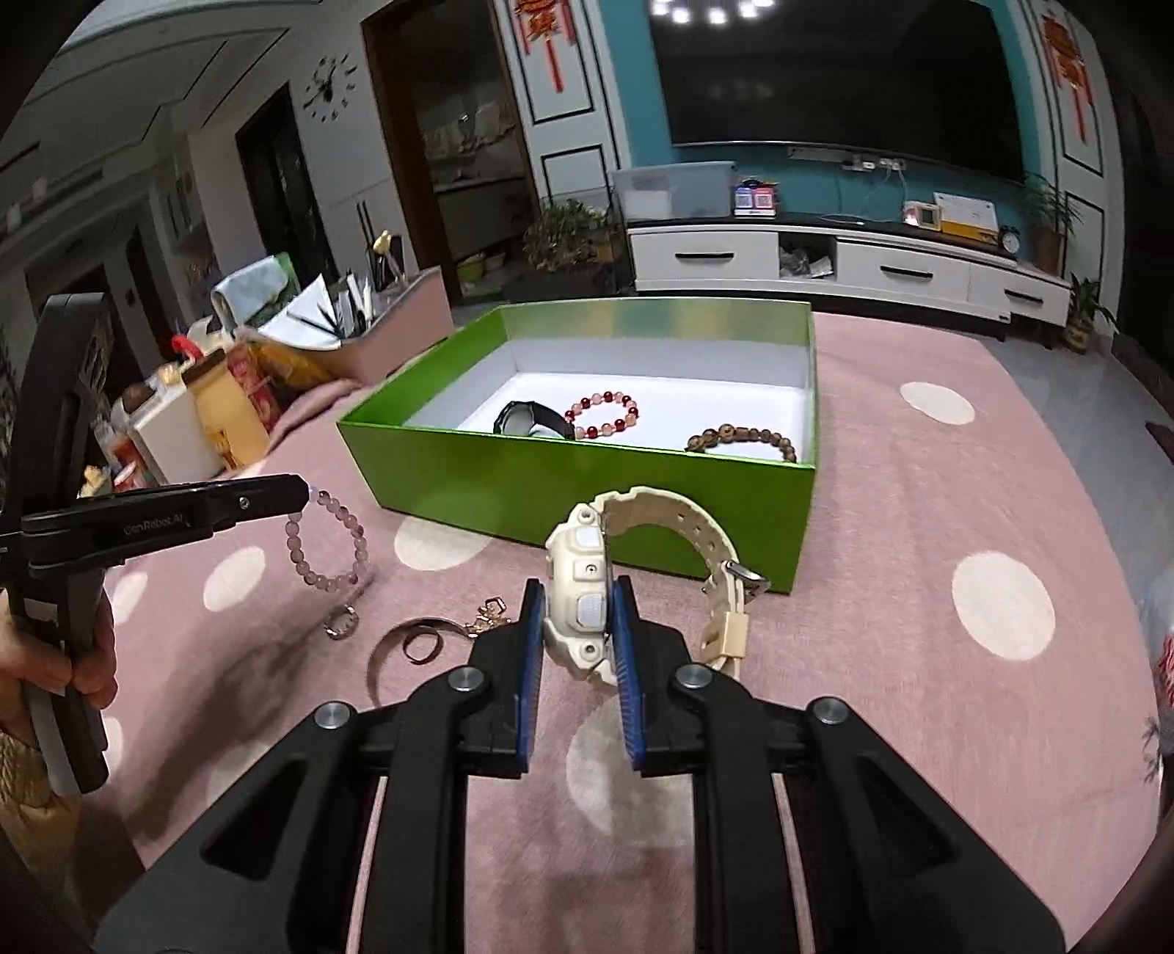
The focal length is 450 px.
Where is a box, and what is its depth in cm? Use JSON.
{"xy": [682, 190], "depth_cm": 148.3}
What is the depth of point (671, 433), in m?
0.309
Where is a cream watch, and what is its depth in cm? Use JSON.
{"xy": [577, 561], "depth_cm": 11.3}
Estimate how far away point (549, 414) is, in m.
0.326
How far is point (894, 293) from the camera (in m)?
1.355
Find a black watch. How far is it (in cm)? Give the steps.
Location: (519, 419)
Edges: (497, 416), (567, 421)
Apparent size = sqrt((567 - 497)^2 + (421 - 416)^2) = 70 px
Physical size ≈ 4.9 cm
Distance = focal length * physical size / apparent size = 450 * 4.9 / 70 = 31.5 cm
